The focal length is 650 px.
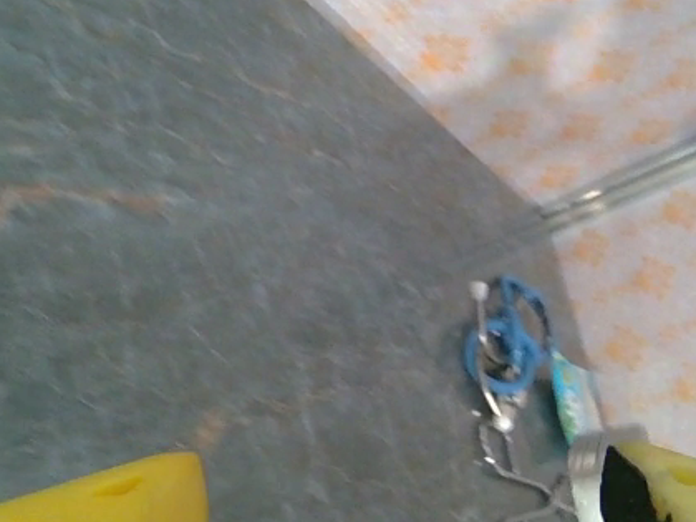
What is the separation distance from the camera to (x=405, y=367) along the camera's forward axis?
407 millimetres

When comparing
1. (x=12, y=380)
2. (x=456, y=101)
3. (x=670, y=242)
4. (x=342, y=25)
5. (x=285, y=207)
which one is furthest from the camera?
(x=670, y=242)

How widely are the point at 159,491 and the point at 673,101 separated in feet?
2.544

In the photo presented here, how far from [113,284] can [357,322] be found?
0.527 feet

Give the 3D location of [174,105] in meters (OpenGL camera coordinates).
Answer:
(-0.085, 0.077, -0.327)

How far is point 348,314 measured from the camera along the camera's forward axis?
380 mm

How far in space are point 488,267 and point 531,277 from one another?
0.112 metres

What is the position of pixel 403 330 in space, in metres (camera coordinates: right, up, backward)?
(0.037, -0.045, -0.425)

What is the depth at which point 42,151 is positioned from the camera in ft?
0.838

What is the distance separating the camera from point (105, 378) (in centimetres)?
24.0

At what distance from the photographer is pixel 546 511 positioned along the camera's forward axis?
1.595 ft

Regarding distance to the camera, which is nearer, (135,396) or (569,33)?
(135,396)

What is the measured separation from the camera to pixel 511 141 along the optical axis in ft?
2.455

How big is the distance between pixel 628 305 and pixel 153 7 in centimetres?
66.6

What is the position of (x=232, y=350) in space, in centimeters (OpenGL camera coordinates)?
(-5.0, -3.9, -29.5)

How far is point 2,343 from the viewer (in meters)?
0.216

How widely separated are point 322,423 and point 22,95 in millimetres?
195

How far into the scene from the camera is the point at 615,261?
32.34 inches

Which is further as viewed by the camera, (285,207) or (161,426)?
(285,207)

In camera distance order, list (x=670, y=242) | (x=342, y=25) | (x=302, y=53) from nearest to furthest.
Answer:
(x=302, y=53) < (x=342, y=25) < (x=670, y=242)

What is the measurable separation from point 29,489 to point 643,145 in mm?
767

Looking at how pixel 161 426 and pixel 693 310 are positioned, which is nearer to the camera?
pixel 161 426

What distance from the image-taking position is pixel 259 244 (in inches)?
13.34
